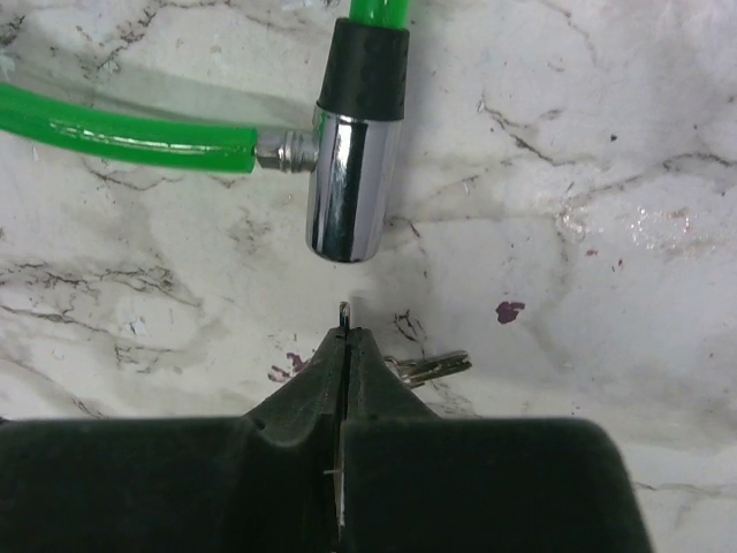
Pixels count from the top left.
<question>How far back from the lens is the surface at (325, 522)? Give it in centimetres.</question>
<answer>6.7</answer>
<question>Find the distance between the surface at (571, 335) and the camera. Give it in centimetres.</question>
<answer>14.5</answer>
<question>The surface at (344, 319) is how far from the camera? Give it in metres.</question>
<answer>0.155</answer>
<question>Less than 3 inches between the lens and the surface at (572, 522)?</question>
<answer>yes</answer>
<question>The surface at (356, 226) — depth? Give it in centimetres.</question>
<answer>11.8</answer>
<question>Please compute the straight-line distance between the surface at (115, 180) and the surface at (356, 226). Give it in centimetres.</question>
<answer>8.7</answer>
